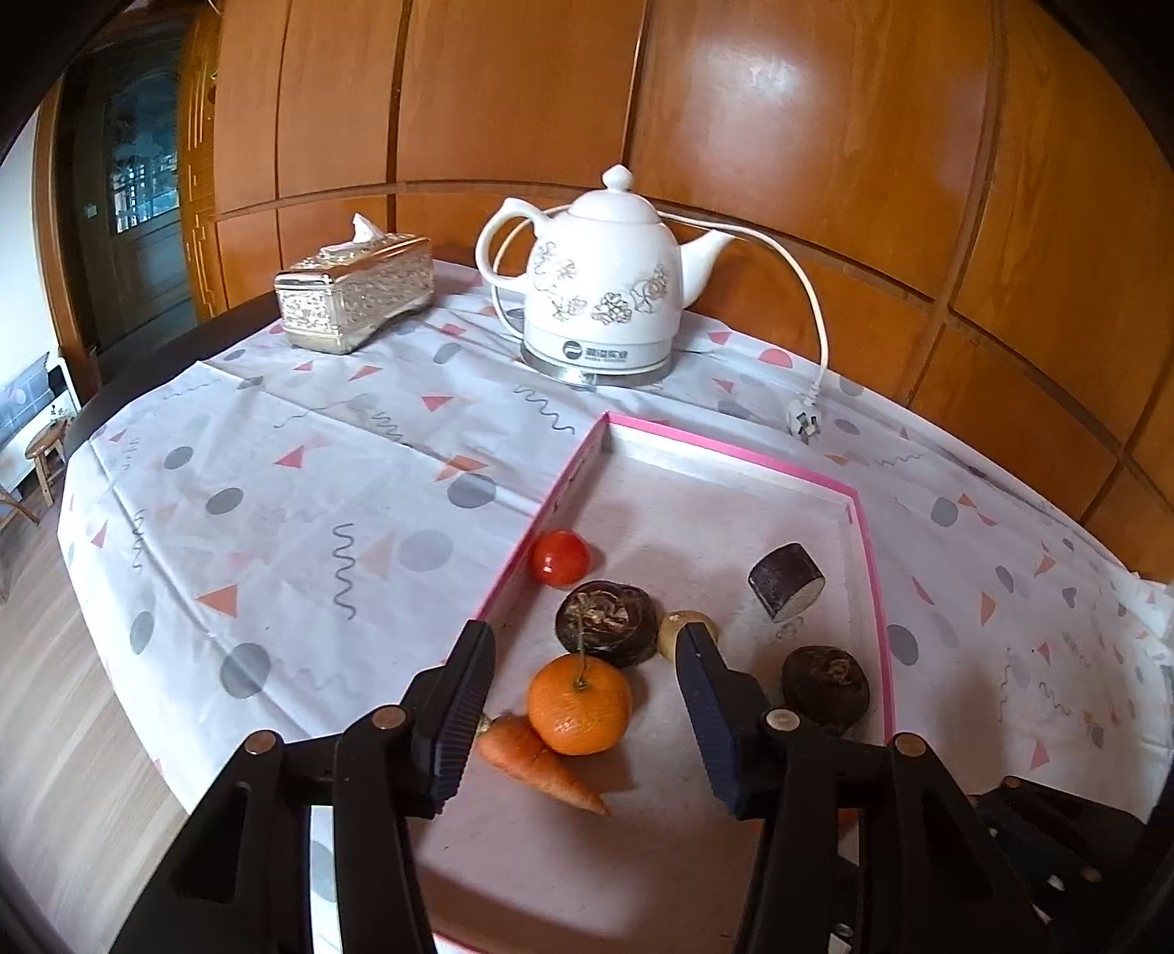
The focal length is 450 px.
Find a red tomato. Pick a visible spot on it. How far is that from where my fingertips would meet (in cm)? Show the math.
Where the fingertips would meet: pixel (581, 628), depth: about 13.1 cm
Red tomato: pixel (560, 558), depth: about 21.3 cm
Ahead = object depth - fingertip depth = 21.3 - 13.1 = 8.2 cm
Right of the fingertips: about -1.0 cm
Down from the fingertips: about -1.3 cm
Distance = sqrt(ahead^2 + right^2 + down^2) = sqrt(8.2^2 + (-1.0)^2 + (-1.3)^2) = 8.4 cm
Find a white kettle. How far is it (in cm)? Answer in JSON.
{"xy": [609, 279], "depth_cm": 32.9}
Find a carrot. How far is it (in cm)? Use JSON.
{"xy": [507, 743], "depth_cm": 14.6}
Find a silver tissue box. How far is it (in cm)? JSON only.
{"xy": [348, 289], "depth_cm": 37.8}
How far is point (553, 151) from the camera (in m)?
0.418
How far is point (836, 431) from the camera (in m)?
0.393
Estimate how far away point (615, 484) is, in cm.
28.8
